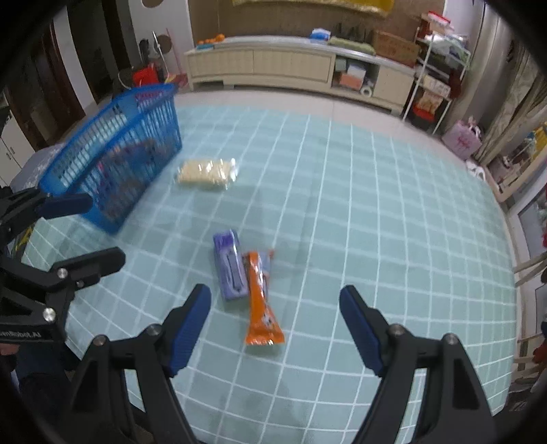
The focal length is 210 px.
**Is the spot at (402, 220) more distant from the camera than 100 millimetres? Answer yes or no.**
yes

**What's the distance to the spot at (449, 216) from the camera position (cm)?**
27.7 centimetres

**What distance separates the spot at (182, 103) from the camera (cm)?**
124.9 centimetres

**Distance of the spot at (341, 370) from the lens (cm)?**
18.1 centimetres

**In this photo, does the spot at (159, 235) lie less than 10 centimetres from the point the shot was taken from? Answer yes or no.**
no

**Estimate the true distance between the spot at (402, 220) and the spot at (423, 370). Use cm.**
21.9 centimetres

